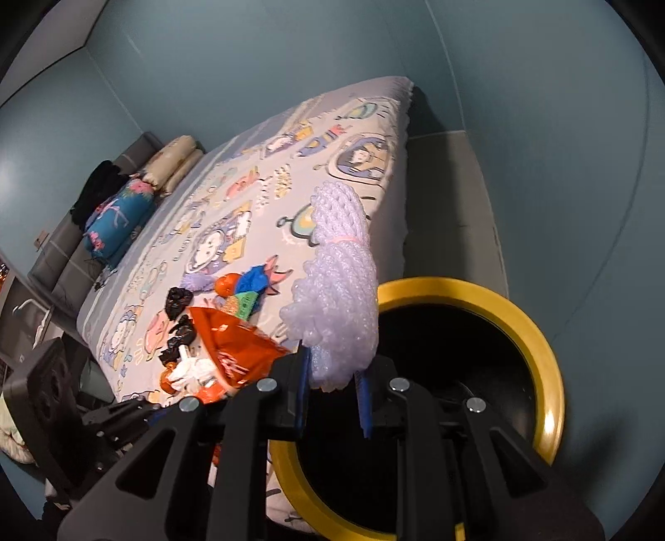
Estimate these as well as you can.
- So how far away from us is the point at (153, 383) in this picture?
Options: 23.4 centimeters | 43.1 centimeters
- 43.1 centimeters
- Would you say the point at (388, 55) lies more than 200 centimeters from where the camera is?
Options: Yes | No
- No
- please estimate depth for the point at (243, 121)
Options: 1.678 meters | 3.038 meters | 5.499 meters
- 1.678 meters
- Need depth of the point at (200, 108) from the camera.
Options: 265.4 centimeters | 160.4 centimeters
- 160.4 centimeters
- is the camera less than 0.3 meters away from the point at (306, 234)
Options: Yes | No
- No
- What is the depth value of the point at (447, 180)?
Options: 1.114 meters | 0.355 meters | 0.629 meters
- 1.114 meters
